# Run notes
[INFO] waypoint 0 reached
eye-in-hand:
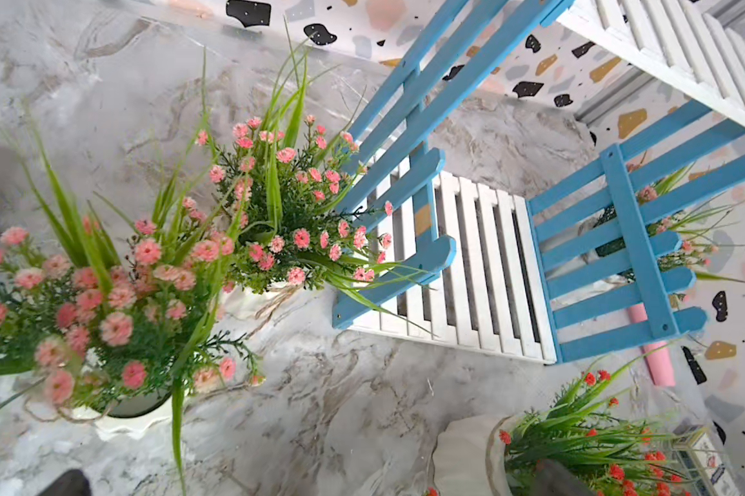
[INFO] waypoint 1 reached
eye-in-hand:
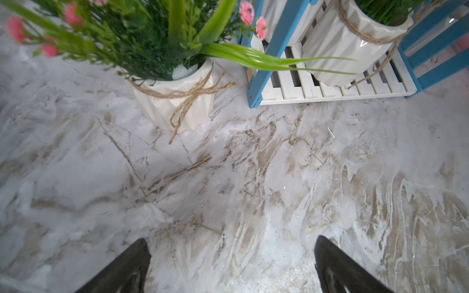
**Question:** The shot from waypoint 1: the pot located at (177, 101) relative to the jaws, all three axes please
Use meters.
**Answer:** Left by 0.049m, then up by 0.059m, then forward by 0.088m.

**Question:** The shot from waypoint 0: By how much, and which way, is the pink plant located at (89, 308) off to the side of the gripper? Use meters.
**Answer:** Left by 0.093m.

